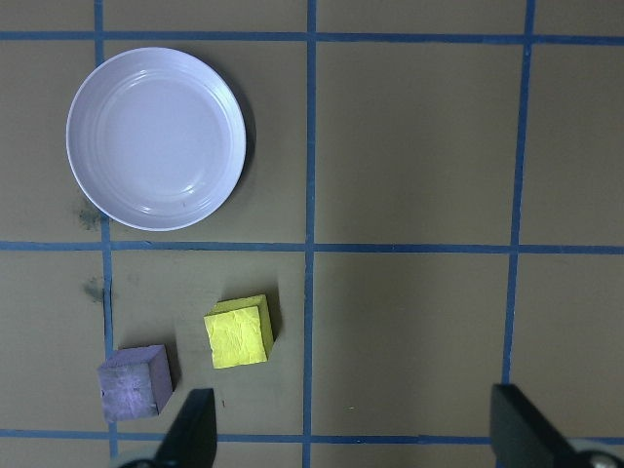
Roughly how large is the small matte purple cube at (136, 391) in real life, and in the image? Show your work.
Actual size ≈ 8.0 cm
Edge pixels: (130, 348), (140, 418)
Apparent size = √((140 − 130)² + (418 − 348)²) = 71 px
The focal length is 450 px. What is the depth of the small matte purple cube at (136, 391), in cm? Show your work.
Depth = focal length × actual size / apparent size = 450 × 8.0 / 71 = 50.7 cm
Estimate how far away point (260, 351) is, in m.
0.484
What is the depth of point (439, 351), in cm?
54.3
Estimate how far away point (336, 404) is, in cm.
55.1
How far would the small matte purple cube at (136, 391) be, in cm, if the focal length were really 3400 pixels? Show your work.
Depth = focal length × actual size / apparent size = 3400 × 8.0 / 71 = 383.1 cm
